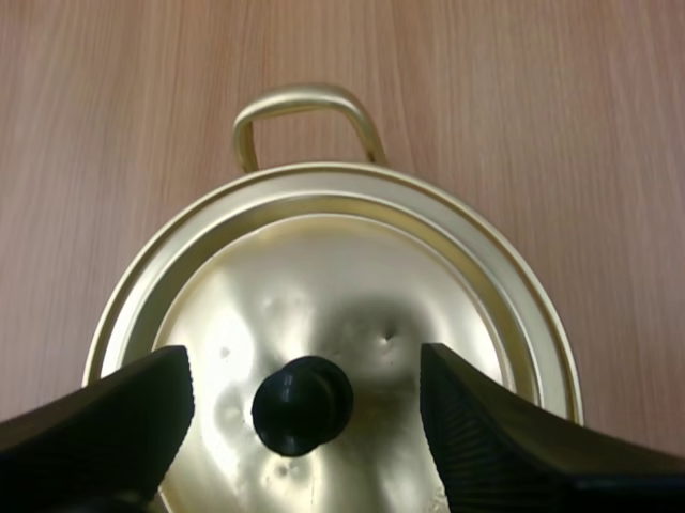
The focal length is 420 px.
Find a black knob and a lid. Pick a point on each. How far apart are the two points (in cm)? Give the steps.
Black knob: at (303, 401), depth ~ 11.0 cm
Lid: at (348, 264), depth ~ 14.8 cm
Offset in the image plane ~ 3.7 cm
Depth offset = 14.8 - 11.0 = 3.8 cm
Distance = sqrt(offset in the image plane**2 + depth offset**2) = sqrt(3.7**2 + 3.8**2) = 5.3 cm
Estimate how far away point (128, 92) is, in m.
0.26
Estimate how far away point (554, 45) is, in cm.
22.3
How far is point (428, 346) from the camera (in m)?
0.11
